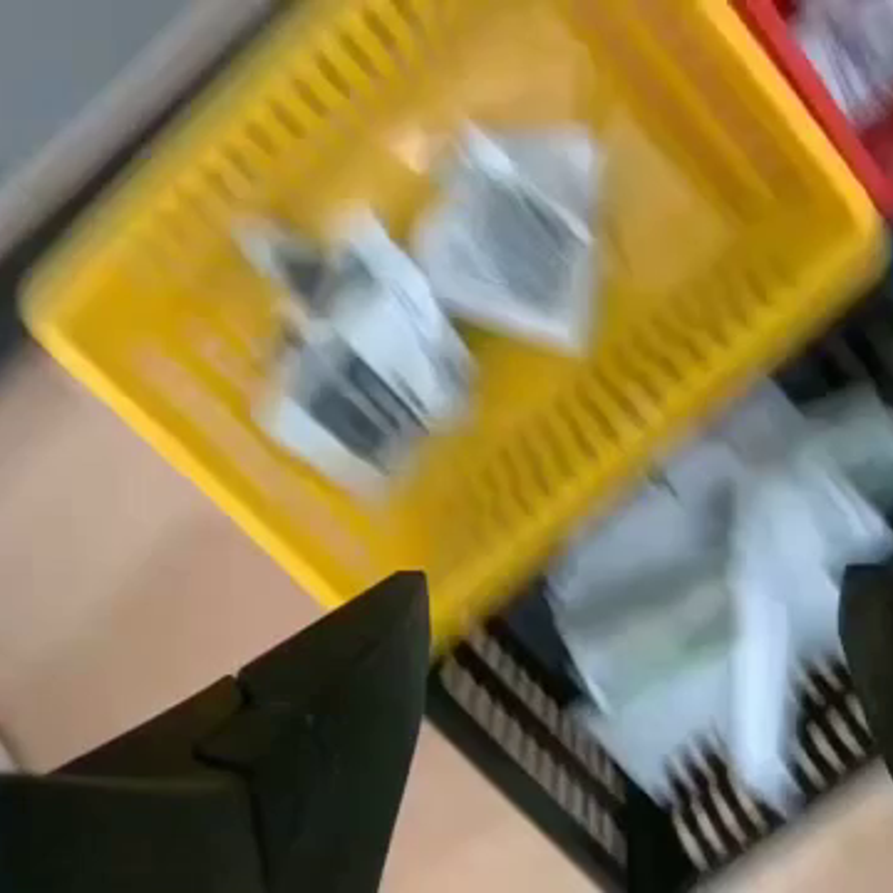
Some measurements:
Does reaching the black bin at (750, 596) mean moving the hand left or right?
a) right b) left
a)
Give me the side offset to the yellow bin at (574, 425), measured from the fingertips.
5 millimeters to the left
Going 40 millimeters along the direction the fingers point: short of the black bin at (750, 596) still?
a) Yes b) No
a)
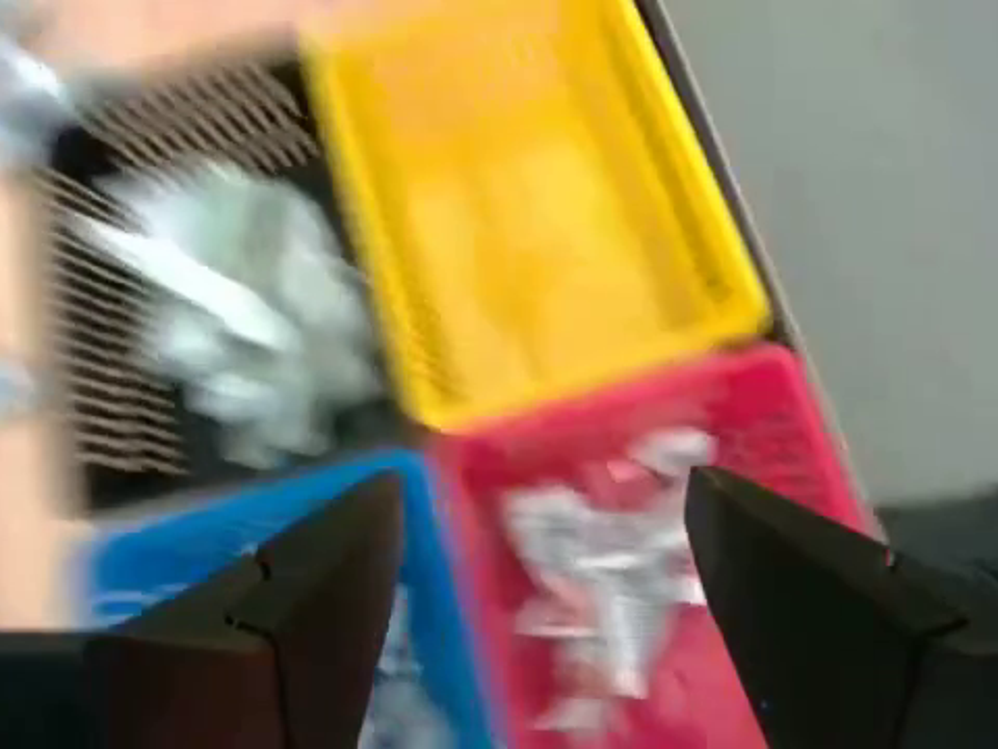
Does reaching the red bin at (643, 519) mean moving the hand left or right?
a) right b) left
a)
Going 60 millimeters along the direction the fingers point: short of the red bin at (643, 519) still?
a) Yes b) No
a)
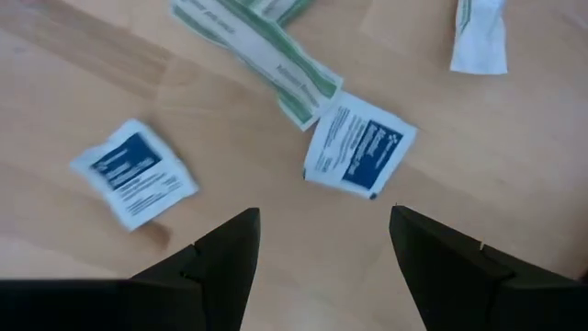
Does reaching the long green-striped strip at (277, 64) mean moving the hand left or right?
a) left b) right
a)
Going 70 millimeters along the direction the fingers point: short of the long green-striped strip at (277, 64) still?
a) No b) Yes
a)
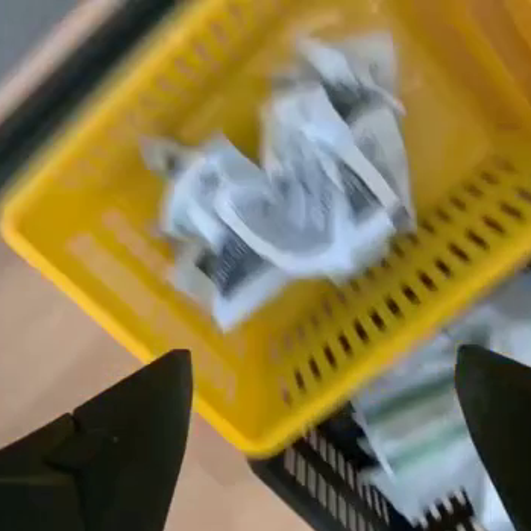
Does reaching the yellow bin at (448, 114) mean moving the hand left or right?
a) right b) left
a)
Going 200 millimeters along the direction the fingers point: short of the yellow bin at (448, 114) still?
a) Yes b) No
b)
